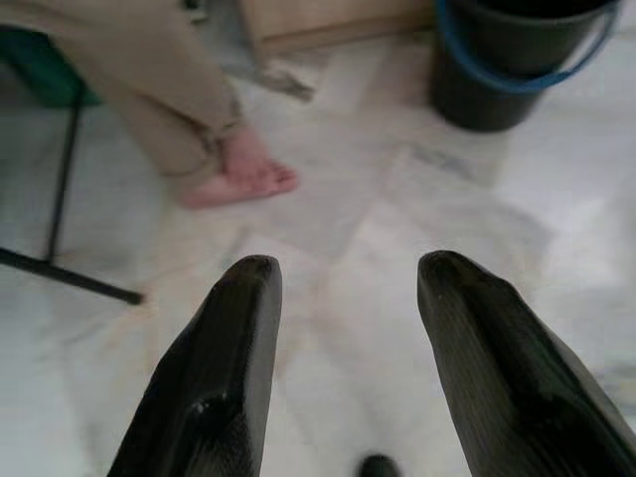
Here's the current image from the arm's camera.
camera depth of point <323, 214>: 0.803m
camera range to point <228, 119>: 0.641m
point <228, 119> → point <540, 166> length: 0.622m
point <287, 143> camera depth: 0.872m
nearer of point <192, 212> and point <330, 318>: point <330, 318>
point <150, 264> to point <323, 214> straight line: 0.360m
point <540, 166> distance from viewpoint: 0.823m
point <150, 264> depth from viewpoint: 0.807m
